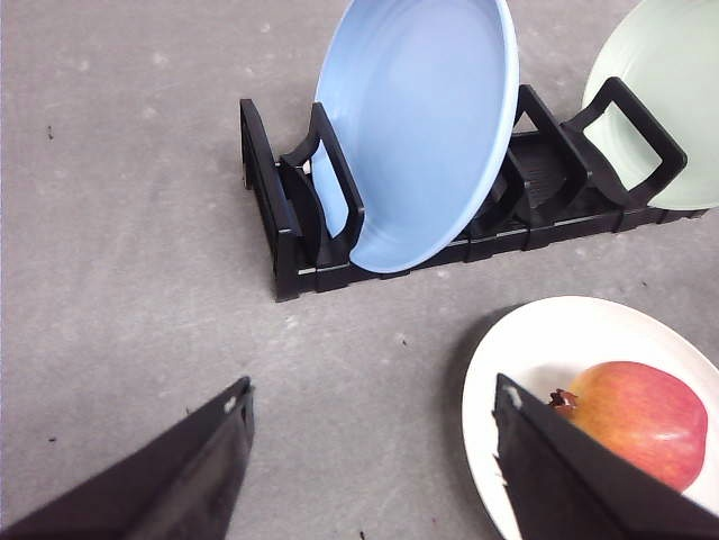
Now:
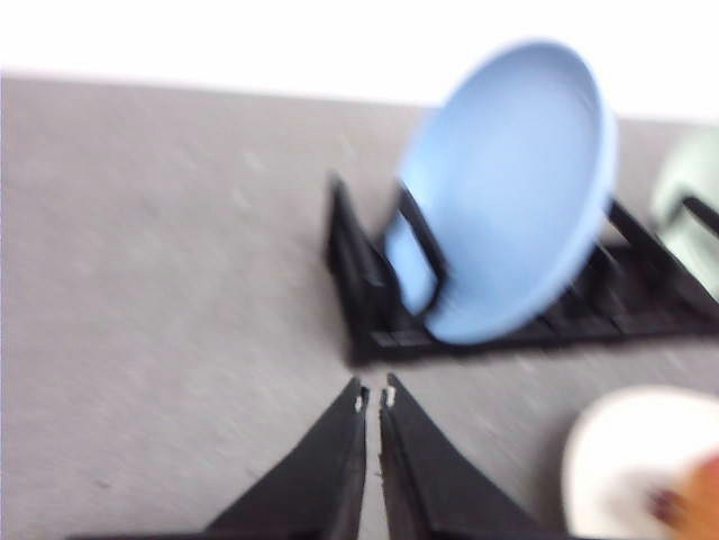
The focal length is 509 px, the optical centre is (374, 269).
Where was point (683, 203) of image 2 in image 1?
[611, 88]
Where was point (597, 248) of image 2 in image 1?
[507, 159]
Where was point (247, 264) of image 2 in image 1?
[163, 191]
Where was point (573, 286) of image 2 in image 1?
[492, 192]
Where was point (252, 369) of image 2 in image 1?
[178, 308]
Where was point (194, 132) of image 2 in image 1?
[86, 20]
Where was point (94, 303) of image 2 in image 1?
[8, 253]
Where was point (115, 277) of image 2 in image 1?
[24, 220]
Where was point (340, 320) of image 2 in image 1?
[264, 245]
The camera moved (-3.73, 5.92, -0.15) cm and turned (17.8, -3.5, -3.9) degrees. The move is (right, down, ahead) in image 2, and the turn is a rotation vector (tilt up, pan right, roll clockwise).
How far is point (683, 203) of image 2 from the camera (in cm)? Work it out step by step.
Match in image 1: (611, 88)
Lens distortion: small
With the camera's turn undone = (611, 88) rotated by (-17.8, 3.5, 3.9) degrees = (642, 267)
Parallax in y = 267 - 203 = 64 px
Pixels from centre = 267 - 269 = -2 px
Depth = (focal length * move down - pixels from centre * move ahead) / parallax = (509 * 5.92 - (-2) * (-0.15)) / 64 = (3013.28 - 0.3) / 64 = 3012.98 / 64 = 47.1 cm
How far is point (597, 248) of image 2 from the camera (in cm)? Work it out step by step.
Match in image 1: (507, 159)
Lens distortion: small
With the camera's turn undone = (507, 159) rotated by (-17.8, 3.5, 3.9) degrees = (540, 329)
Parallax in y = 329 - 248 = 81 px
Pixels from centre = 329 - 269 = 60 px
Depth = (focal length * move down - pixels from centre * move ahead) / parallax = (509 * 5.92 - 60 * (-0.15)) / 81 = (3013.28 - (-9)) / 81 = 3022.28 / 81 = 37.3 cm
